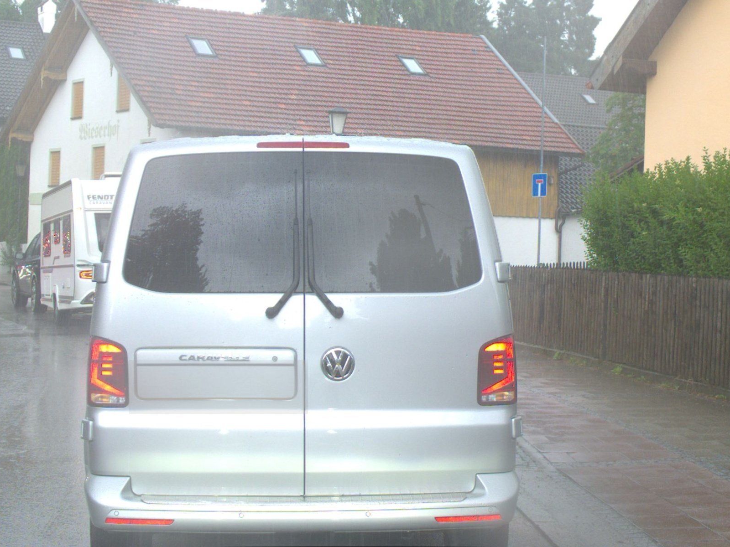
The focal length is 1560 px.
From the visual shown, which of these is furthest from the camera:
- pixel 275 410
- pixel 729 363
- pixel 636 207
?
pixel 636 207

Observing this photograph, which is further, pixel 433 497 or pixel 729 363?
pixel 729 363

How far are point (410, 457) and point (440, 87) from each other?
4698 cm

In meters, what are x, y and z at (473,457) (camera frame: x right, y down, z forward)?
(0.44, 0.73, 6.28)

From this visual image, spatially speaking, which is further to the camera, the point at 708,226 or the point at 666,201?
the point at 666,201

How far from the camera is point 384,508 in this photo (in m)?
6.24

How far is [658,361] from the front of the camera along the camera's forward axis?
16.2 metres

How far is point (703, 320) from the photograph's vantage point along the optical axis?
49.5ft

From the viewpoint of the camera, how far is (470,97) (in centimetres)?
5277

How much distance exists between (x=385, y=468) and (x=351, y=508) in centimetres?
21

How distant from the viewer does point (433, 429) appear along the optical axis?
6260 mm

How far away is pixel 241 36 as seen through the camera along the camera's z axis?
5197cm

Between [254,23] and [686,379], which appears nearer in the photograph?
[686,379]

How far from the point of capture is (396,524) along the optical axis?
20.3 ft

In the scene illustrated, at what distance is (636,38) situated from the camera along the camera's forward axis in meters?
22.7

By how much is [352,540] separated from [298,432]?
476 mm

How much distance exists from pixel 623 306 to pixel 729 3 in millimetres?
6463

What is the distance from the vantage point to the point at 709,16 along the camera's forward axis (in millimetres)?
22234

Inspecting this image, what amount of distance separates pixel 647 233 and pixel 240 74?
111 ft

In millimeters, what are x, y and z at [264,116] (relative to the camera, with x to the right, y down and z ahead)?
(-3036, -4742, 47366)

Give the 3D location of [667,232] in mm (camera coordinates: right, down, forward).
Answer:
(3153, -422, 16332)

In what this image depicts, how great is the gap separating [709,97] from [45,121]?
123ft

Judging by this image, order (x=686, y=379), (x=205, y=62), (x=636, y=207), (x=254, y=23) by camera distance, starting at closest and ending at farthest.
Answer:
(x=686, y=379) → (x=636, y=207) → (x=205, y=62) → (x=254, y=23)
